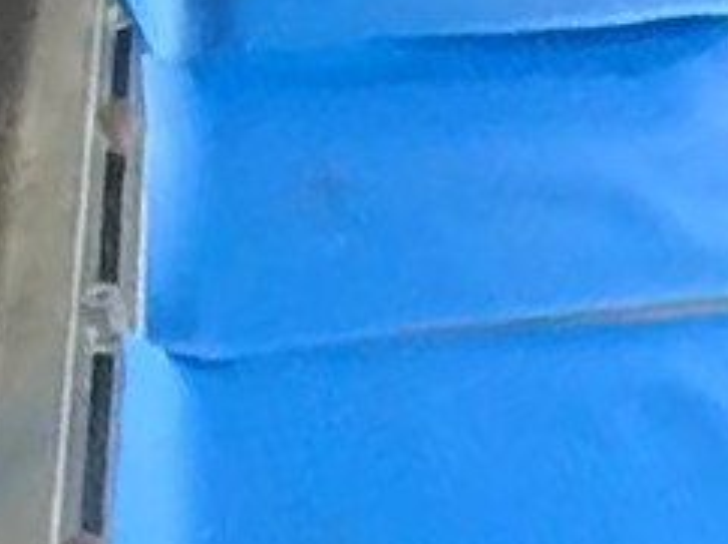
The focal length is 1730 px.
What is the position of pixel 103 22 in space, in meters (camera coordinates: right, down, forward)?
(-0.226, -0.217, 1.506)

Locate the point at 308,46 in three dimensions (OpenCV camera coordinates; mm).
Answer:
(-48, -196, 1504)

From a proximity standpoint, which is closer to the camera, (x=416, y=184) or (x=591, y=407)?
(x=591, y=407)

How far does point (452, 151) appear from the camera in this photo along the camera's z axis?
136.5 cm

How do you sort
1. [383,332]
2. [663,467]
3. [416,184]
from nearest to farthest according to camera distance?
[663,467] < [383,332] < [416,184]

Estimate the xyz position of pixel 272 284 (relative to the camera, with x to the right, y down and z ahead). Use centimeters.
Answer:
(-6.5, 0.8, 123.7)

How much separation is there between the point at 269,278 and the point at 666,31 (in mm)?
469

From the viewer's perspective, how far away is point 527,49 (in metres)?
1.492

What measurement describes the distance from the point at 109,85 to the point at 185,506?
497 mm

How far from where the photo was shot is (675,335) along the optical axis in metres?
1.156

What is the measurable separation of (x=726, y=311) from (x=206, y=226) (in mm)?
381

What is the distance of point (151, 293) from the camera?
3.952 feet

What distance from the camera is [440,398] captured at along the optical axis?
1.140 metres

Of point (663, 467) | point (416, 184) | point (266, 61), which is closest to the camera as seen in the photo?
point (663, 467)

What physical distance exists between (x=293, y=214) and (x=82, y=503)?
36.8 cm

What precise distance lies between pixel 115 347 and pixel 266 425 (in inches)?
4.60

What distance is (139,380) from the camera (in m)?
1.143

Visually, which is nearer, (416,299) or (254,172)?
(416,299)

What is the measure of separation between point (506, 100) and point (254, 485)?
0.491 meters

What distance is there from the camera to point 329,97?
1.447 meters

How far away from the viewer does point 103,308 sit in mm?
1160

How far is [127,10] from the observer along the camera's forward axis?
59.58 inches

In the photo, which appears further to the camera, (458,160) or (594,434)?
(458,160)
